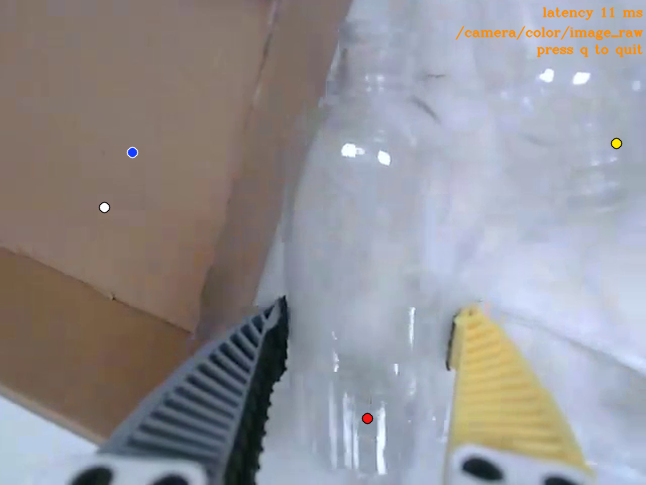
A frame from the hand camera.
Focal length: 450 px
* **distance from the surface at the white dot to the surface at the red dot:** 126 mm.
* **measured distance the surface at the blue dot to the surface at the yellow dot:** 153 mm.
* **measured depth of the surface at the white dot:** 176 mm.
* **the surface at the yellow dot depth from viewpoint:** 119 mm.
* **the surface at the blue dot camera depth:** 166 mm.
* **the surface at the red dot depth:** 161 mm.
